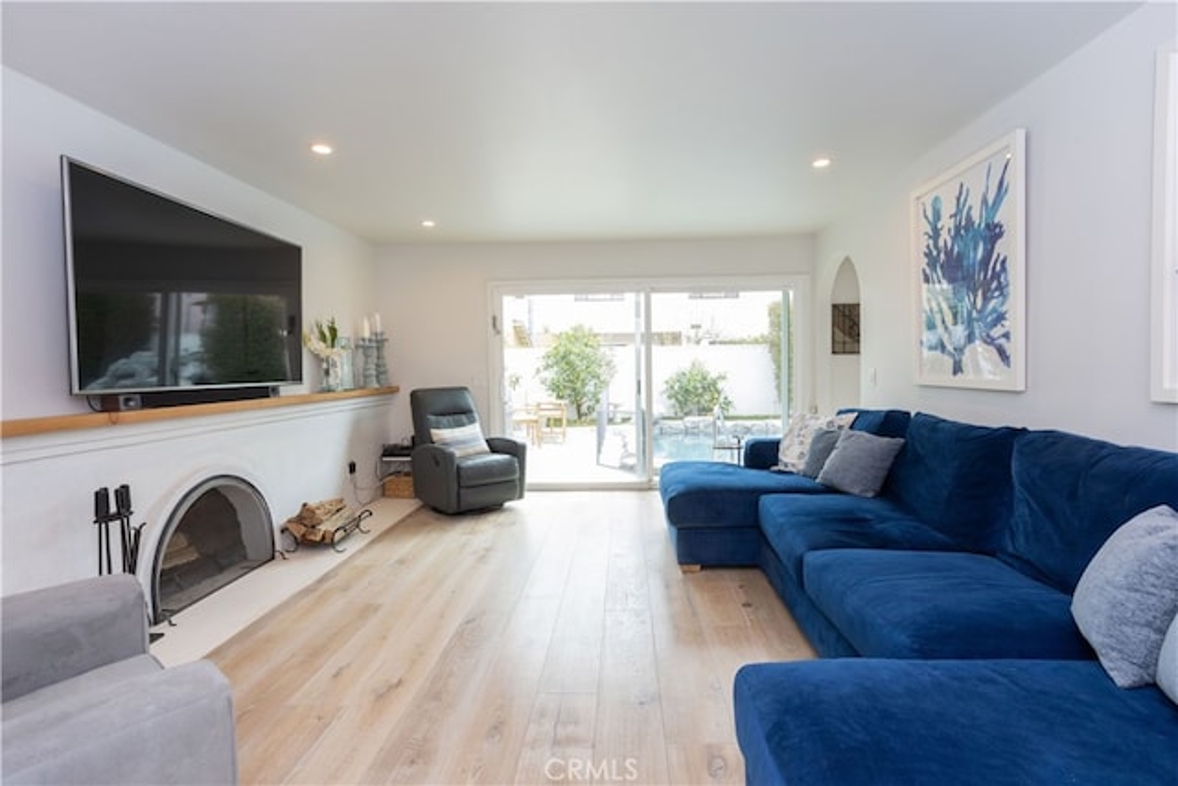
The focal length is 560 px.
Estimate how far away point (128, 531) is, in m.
2.317
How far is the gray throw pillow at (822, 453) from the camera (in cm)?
349.6
